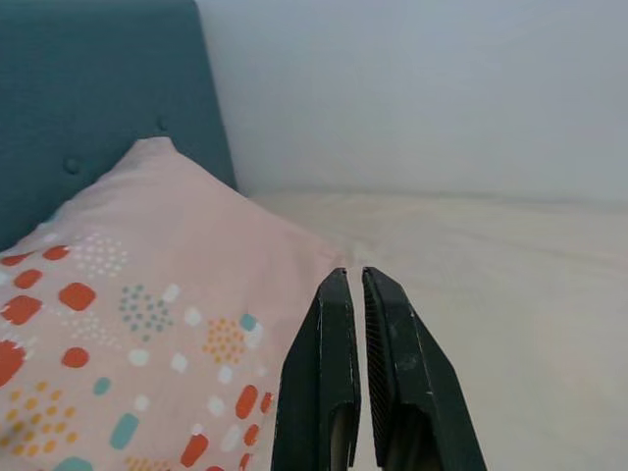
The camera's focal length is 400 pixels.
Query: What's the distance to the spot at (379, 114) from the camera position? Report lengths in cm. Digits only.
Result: 83.0
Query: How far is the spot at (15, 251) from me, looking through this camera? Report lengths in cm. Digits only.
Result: 41.8
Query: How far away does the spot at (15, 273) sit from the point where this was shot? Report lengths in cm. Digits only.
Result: 37.9
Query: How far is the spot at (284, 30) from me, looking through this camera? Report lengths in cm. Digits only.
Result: 79.9
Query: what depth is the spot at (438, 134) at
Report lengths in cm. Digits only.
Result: 82.6
